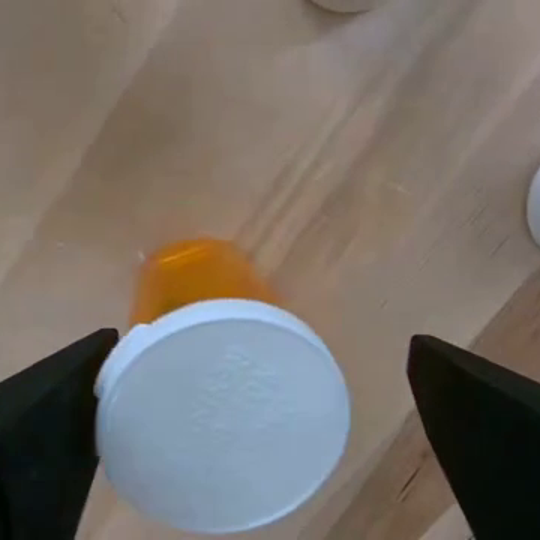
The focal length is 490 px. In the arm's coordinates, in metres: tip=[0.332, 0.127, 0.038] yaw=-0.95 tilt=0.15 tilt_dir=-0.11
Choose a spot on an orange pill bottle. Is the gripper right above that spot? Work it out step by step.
Orange pill bottle: at (224, 405)
Spot straight below the gripper: (273, 359)
Gap right in the image ≈ -0.013 m
Gap up in the image ≈ 0.003 m
Image right, in the arm's axes = (cos(yaw), sin(yaw)) = (cos(-0.95), sin(-0.95)) = (0.582, -0.813)
Image up, in the arm's axes = (-sin(yaw), cos(yaw)) = (0.813, 0.582)
Move = gap right × image right + gap up × image up = -0.013 × (0.582, -0.813) + 0.003 × (0.813, 0.582) = (-0.005, 0.012) m
Target = tip + move = (0.332, 0.127) + (-0.005, 0.012) = (0.327, 0.139) m
Distance to move = √((-0.005)² + 0.012²) = 0.013 m
Lined up (within 0.02 m)? 0.013 < 0.02, so yes
